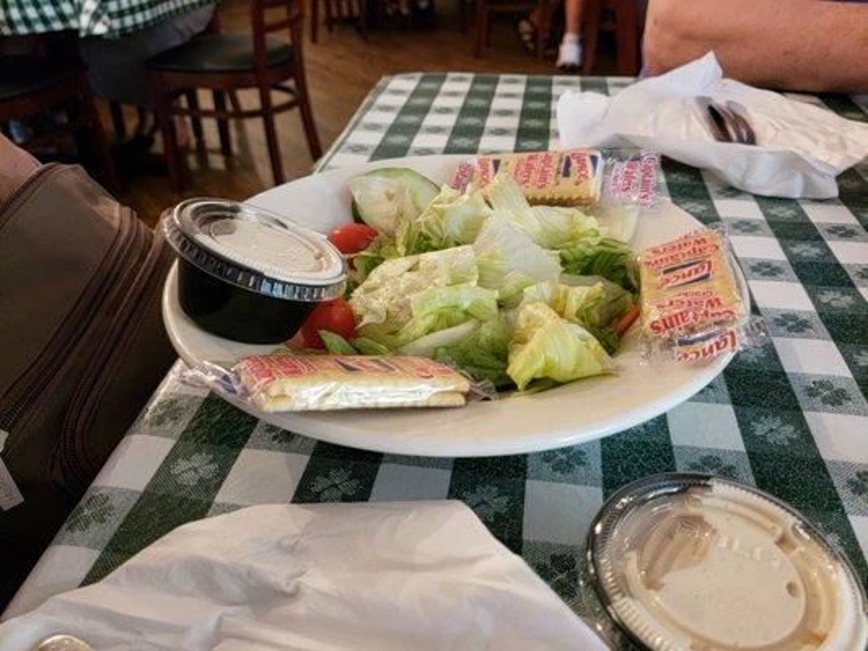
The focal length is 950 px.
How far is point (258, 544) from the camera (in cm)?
32.5
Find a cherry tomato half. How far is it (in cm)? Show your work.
Pixel: (329, 323)
Opposite edges: (302, 337), (350, 310)
Span in the image = sqrt((350 - 302)^2 + (337 - 310)^2) = 55 px
True span: about 2.4 cm
Depth = focal length * true span / span in the image = 950 * 2.4 / 55 = 41.5 cm
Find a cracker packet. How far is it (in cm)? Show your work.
Pixel: (349, 383)
Opposite edges: (238, 380), (469, 384)
Span in the image = sqrt((469 - 238)^2 + (384 - 380)^2) = 231 px
True span: about 8.1 cm
Depth = focal length * true span / span in the image = 950 * 8.1 / 231 = 33.3 cm
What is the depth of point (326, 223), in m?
0.494
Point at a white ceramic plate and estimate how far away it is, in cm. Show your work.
Pixel: (471, 420)
Opposite edges: (163, 293), (681, 401)
Span in the image = sqrt((681 - 163)^2 + (401 - 293)^2) = 529 px
True span: about 18.9 cm
Depth = focal length * true span / span in the image = 950 * 18.9 / 529 = 33.9 cm
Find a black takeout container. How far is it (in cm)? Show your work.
Pixel: (249, 269)
Opposite edges: (166, 238), (336, 297)
Span in the image = sqrt((336 - 166)^2 + (297 - 238)^2) = 180 px
True span: about 7.0 cm
Depth = focal length * true span / span in the image = 950 * 7.0 / 180 = 36.9 cm
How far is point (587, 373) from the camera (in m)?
0.365
